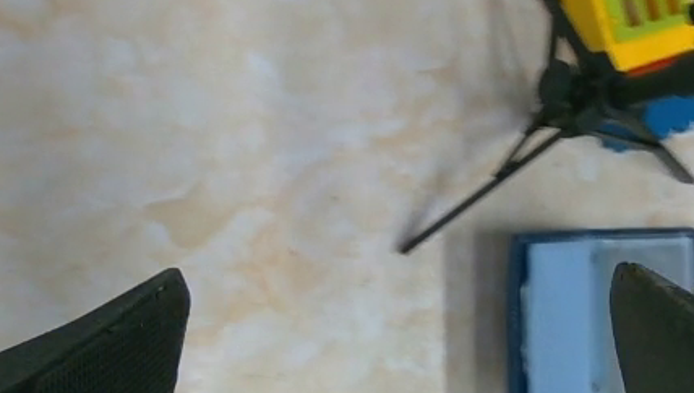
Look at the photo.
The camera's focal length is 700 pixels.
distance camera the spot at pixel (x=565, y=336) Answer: Approximately 0.361 m
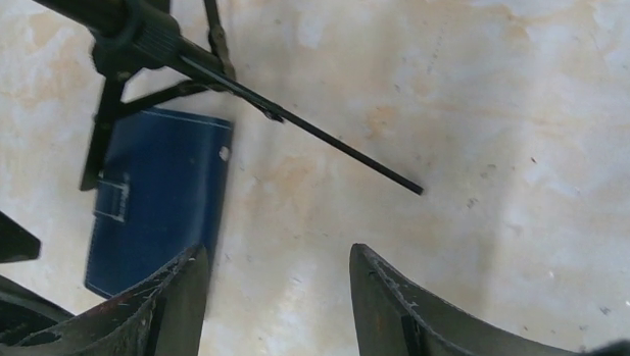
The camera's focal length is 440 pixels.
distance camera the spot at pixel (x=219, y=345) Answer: Approximately 0.219 m
